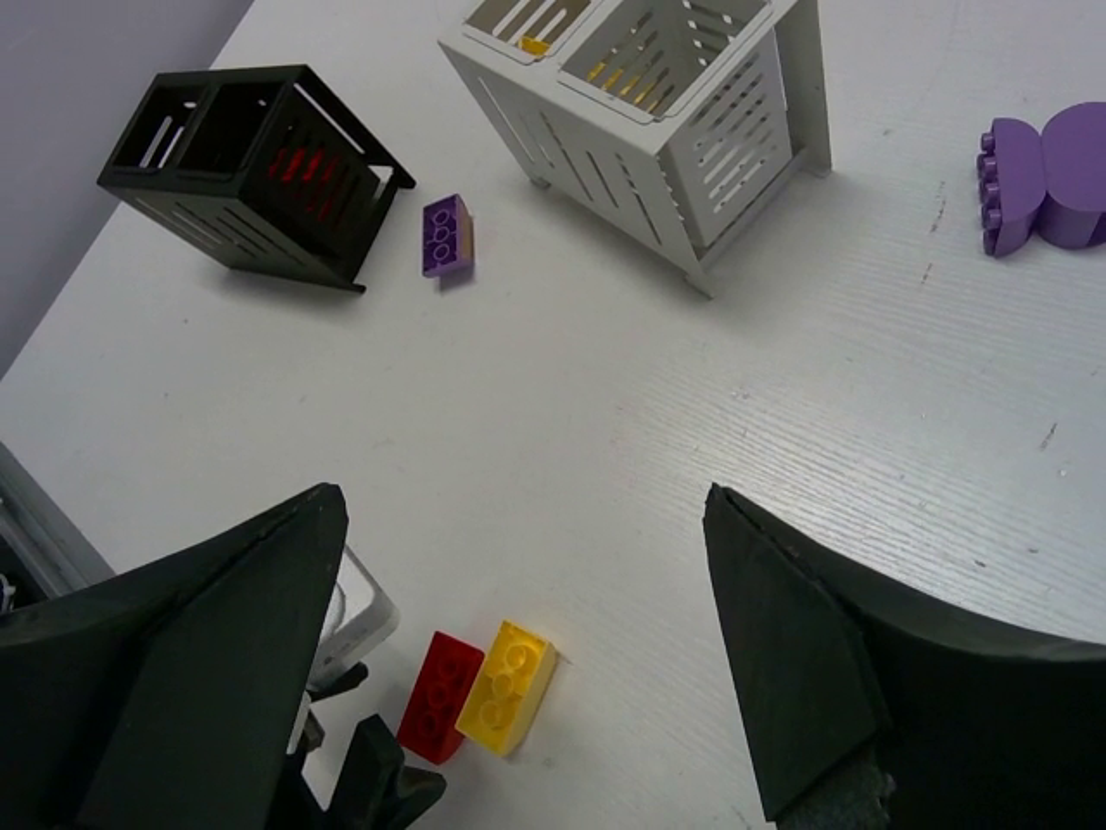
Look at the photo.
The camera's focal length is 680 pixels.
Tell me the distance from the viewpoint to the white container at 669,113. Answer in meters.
0.306
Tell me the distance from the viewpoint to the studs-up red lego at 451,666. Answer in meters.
0.384
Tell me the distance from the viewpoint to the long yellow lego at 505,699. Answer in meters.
0.360
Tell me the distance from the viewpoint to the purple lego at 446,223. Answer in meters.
0.505
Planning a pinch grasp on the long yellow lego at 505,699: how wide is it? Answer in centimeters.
3.6
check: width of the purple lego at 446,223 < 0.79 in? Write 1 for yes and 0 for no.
0
